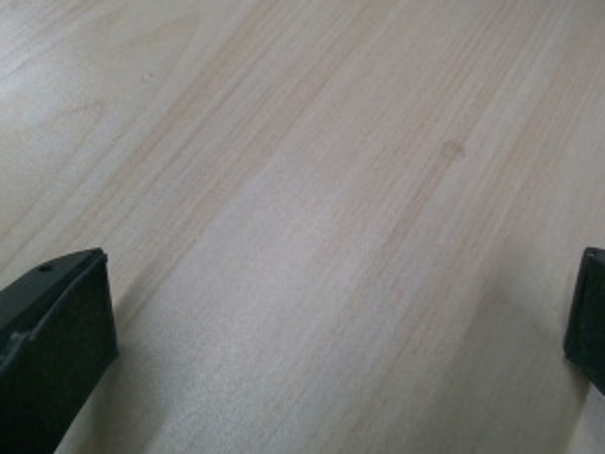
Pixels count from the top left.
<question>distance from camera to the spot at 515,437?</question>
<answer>About 9.0cm</answer>
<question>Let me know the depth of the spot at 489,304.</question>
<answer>About 10.3cm</answer>
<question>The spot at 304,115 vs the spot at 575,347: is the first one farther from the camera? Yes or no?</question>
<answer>Yes</answer>
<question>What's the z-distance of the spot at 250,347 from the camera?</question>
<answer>About 9.7cm</answer>
